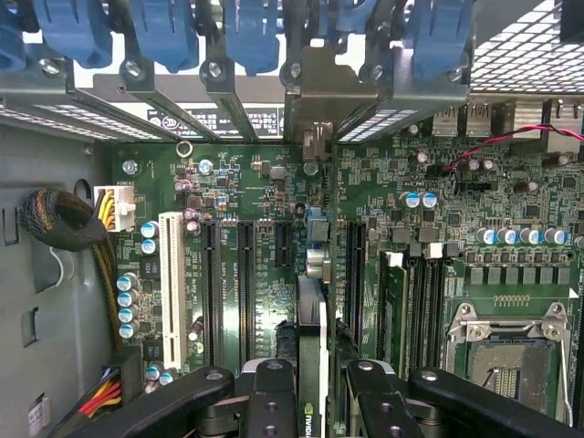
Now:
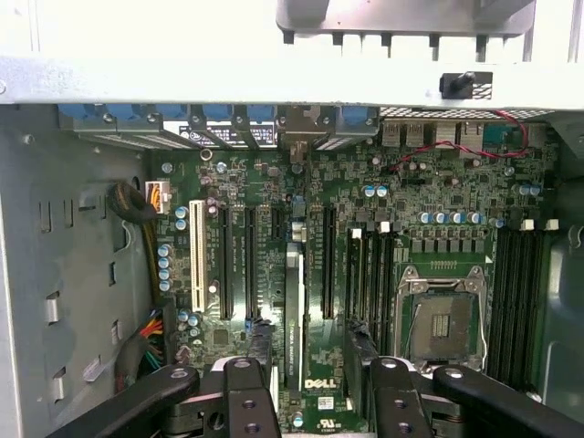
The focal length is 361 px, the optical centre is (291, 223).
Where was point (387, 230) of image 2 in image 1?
[438, 255]
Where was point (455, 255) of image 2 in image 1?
[528, 288]
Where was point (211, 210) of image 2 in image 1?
[190, 226]
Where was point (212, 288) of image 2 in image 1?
[192, 335]
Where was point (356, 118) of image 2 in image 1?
[436, 63]
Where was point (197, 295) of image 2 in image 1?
[171, 345]
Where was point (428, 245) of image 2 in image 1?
[492, 275]
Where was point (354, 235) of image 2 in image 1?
[392, 262]
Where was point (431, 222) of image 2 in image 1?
[495, 242]
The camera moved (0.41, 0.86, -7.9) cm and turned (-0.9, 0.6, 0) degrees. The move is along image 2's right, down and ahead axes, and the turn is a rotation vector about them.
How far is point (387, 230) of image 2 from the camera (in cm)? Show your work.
In image 1: (438, 255)
Lens distortion: small
With the camera's turn undone = (438, 255) rotated by (0.9, -0.6, 0) degrees = (433, 249)
Shift in x = 433 − 387 = 46 px
Pixels from centre = 433 − 291 = 142 px
Depth = (focal length × move right − pixels from centre × move ahead) ÷ shift = (361 × 0.41 − 142 × (-7.9)) ÷ 46 = (148.01 − (-1121.8)) ÷ 46 = 1269.81 ÷ 46 = 27.6 cm
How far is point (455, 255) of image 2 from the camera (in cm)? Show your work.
In image 1: (528, 288)
Lens distortion: small
With the camera's turn undone = (528, 288) rotated by (0.9, -0.6, 0) degrees = (522, 282)
Shift in x = 522 − 455 = 67 px
Pixels from centre = 522 − 291 = 231 px
Depth = (focal length × move right − pixels from centre × move ahead) ÷ shift = (361 × 0.41 − 231 × (-7.9)) ÷ 67 = (148.01 − (-1824.9)) ÷ 67 = 1972.91 ÷ 67 = 29.4 cm
